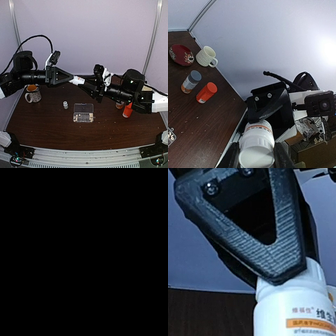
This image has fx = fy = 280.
Operator: How far from the camera would you say pixel (x=228, y=171) is? Spell it out.
Robot: Fourteen centimetres.
Operator: Estimate the distance that separates pixel (x=326, y=183) and pixel (x=311, y=269). Spell it out.
Robot: Sixty-five centimetres.
Operator: Say how far pixel (x=228, y=171) is from pixel (x=255, y=226). Spell it out.
Robot: Four centimetres.
Operator: Compare pixel (x=311, y=269) with pixel (x=198, y=275): which one is closer to the camera?
Robot: Pixel (x=311, y=269).
Operator: How much farther into the scene does pixel (x=326, y=183) lie than pixel (x=290, y=168)? Spell it out.
Robot: Fifty-seven centimetres.
Operator: How far from the camera would you say pixel (x=170, y=267) is? Spell it out.
Robot: Seventy-three centimetres.
